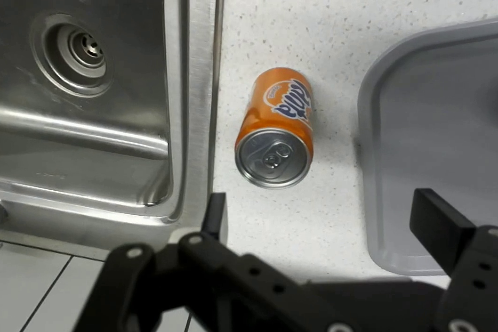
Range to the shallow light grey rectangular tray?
310 mm.

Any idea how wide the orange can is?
51 mm.

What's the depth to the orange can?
234 mm.

